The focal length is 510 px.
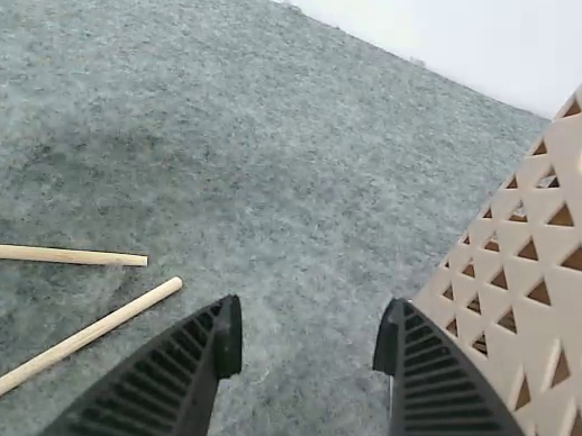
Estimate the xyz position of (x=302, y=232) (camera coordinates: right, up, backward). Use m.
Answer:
(0.005, -0.006, -0.234)

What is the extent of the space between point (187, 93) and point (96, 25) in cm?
7.1

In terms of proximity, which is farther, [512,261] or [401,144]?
[401,144]

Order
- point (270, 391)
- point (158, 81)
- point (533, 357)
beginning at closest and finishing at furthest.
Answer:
point (533, 357)
point (270, 391)
point (158, 81)

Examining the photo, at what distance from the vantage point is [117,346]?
0.602 ft

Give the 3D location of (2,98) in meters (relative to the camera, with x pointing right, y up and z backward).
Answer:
(-0.138, 0.057, -0.237)

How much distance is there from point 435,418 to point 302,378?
0.104 meters

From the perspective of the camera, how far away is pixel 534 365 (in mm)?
125

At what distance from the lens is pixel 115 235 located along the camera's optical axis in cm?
20.9

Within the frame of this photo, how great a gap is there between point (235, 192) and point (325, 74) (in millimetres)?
113

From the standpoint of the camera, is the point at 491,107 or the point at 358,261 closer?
the point at 358,261

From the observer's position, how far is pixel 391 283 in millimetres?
230

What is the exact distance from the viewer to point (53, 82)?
249mm

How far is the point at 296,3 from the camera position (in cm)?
34.0

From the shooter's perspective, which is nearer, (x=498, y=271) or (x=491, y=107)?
(x=498, y=271)

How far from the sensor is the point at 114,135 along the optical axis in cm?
23.8

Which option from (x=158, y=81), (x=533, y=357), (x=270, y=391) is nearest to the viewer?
(x=533, y=357)

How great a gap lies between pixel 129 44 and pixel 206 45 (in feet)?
0.143

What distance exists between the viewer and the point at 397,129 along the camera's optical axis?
293mm

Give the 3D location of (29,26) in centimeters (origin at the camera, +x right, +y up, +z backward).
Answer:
(-14.2, 10.4, -27.0)

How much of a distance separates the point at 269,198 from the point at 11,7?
0.185m

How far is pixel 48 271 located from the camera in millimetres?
194

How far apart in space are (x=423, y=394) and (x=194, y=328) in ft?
0.161
